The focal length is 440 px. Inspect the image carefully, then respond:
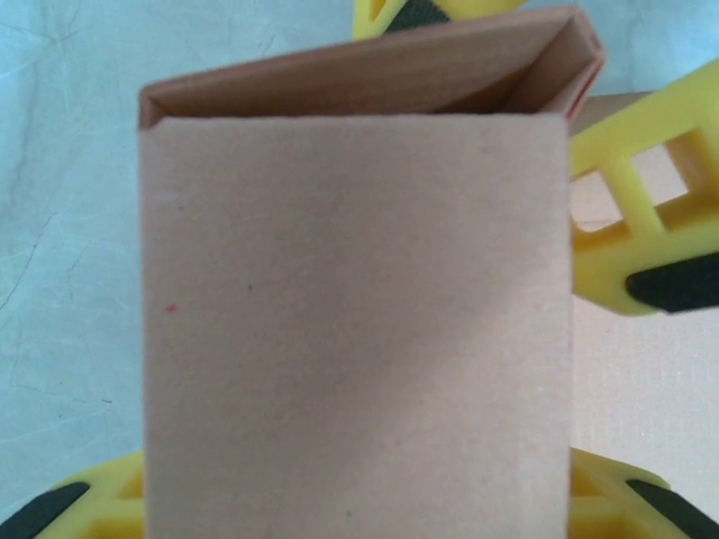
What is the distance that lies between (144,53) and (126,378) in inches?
4.28

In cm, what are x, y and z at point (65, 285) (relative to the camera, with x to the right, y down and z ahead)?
(-9.6, 0.5, 14.6)

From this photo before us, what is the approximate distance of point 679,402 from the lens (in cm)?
13.4

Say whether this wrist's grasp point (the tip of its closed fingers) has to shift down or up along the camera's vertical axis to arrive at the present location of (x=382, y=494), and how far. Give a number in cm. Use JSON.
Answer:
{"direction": "up", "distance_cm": 1.6}

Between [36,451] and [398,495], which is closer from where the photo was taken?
[398,495]

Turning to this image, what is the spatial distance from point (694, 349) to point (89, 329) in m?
0.193

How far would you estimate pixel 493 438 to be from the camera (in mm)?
37

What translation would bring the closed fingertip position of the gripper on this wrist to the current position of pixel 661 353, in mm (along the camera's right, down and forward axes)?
(94, -10, 42)

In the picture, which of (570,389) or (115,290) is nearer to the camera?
(570,389)

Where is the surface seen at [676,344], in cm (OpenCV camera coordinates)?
(10.0, 2.3, 13.5)

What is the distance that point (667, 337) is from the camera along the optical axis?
0.135 m

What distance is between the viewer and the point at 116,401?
0.474 feet

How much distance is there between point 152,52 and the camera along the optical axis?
0.146m

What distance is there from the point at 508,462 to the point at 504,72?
38mm

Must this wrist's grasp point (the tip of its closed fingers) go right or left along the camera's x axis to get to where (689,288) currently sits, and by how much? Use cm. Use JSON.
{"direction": "right", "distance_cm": 4.0}

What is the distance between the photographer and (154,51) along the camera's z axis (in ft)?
0.479

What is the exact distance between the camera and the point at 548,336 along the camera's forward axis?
3.7cm

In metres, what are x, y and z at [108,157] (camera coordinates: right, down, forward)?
(-0.082, -0.038, 0.146)

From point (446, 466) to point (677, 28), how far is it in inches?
6.51

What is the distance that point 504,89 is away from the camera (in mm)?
48

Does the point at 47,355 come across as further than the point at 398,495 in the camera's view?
Yes

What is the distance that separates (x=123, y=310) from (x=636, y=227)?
0.145m

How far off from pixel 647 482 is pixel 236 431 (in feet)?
0.198

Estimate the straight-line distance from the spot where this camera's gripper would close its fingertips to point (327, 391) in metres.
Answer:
0.061

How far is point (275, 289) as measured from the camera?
38 mm
